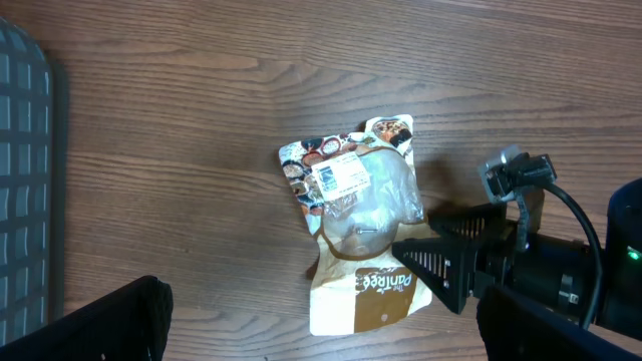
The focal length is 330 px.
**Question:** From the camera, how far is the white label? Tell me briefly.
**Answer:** I'd estimate 31.6cm.

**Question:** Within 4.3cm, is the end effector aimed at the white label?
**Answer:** no

